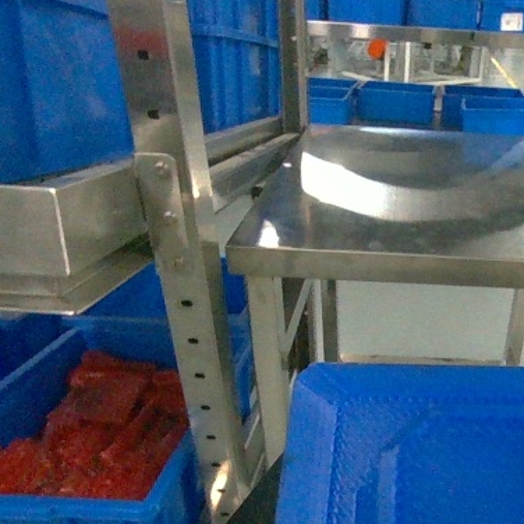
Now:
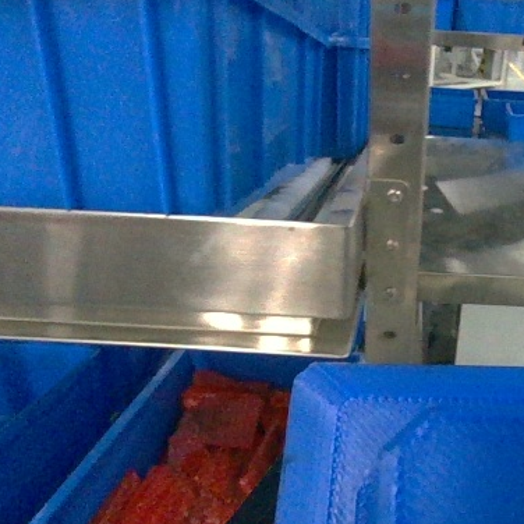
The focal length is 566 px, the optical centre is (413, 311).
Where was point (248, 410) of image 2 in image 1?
[129, 388]
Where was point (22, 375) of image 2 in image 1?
out of view
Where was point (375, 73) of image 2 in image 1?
[123, 52]
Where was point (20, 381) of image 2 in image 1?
out of view
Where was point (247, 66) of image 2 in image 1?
out of view
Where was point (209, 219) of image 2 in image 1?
out of view
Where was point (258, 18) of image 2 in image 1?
out of view
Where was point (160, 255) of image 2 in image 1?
out of view
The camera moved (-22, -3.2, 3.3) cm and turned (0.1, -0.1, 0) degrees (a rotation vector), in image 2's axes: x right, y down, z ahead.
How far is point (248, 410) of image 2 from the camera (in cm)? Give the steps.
Same point in image 1: (129, 388)
Lens distortion: small
Corrected for the turn = (129, 388) rotated by (-0.1, 0.1, 0) degrees = (130, 389)
Parallax in x = 130 - 248 = -118 px
Pixels from centre = 130 - 413 = -283 px
Depth = (focal length * move right - pixels from centre * move ahead) / parallax = (566 * (-22) - (-283) * 3.3) / (-118) = (-12452 - (-933.9)) / (-118) = -11518.1 / (-118) = 97.6 cm
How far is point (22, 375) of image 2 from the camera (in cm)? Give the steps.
Same point in image 1: out of view, so can't triangulate
Estimated depth ~ 103.3 cm
